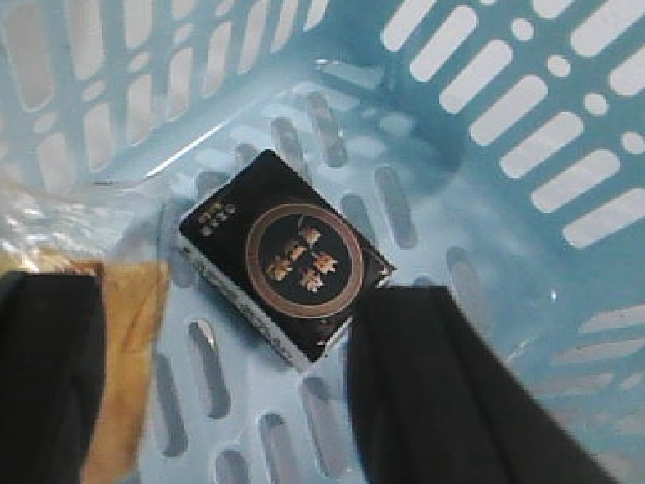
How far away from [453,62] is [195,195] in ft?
0.403

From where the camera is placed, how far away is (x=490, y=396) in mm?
94

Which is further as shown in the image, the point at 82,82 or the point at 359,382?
the point at 82,82

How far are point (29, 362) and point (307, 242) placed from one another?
9.22 inches

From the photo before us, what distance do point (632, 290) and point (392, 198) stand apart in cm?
10.1

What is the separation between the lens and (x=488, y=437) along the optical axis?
0.087 m

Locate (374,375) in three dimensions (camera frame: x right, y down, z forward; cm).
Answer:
(0.6, 1.5, 10.0)

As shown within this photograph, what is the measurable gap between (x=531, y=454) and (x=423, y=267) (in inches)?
11.06

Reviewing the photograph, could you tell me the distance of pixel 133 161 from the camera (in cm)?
33.5

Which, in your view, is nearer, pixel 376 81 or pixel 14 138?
pixel 14 138

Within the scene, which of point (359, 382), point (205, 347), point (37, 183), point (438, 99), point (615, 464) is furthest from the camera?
point (438, 99)

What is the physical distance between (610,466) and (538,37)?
0.489 ft

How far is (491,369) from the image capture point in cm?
9.9

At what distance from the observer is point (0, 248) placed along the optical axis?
257mm

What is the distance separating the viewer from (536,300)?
1.219ft

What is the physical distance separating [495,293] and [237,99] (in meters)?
0.141

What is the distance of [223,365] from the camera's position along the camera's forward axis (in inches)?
13.11

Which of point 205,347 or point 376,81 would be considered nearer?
point 205,347

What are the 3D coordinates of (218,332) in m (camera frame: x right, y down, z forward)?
(-0.042, 0.036, 0.336)

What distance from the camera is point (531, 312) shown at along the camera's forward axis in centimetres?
37.0

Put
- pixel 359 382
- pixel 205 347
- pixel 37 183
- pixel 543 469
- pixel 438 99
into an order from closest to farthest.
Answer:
pixel 543 469, pixel 359 382, pixel 37 183, pixel 205 347, pixel 438 99

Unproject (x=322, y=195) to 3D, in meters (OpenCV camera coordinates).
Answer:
(0.000, -0.021, 0.364)

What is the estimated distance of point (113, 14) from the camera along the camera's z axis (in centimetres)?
23.3
